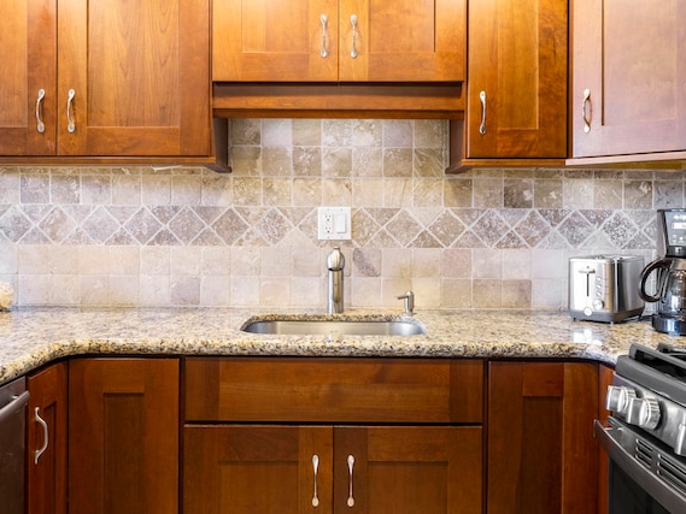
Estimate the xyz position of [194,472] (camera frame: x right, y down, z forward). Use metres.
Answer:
(-0.40, 0.58, 1.51)

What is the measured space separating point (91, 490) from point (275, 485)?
19.5 inches

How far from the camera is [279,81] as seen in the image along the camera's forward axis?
178 centimetres

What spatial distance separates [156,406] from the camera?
1515 mm

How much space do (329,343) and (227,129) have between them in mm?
975

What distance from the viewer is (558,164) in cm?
180

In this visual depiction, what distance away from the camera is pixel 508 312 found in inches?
81.8

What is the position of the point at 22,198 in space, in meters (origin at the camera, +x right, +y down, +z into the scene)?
(-1.19, -0.22, 2.09)

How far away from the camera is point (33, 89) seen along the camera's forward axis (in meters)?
1.77

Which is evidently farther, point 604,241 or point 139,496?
point 604,241

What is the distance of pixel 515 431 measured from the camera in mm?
1512

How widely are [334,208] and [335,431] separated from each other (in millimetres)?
875

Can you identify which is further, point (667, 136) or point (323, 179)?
point (323, 179)

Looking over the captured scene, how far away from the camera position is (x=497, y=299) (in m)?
2.12

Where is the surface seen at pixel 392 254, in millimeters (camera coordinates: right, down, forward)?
(184, -9, 2118)

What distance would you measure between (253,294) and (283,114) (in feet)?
2.21

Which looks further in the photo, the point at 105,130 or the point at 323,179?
the point at 323,179

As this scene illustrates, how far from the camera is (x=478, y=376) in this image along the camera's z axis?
152 cm

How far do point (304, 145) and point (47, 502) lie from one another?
4.52ft

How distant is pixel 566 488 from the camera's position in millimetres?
1496

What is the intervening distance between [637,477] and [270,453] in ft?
2.84
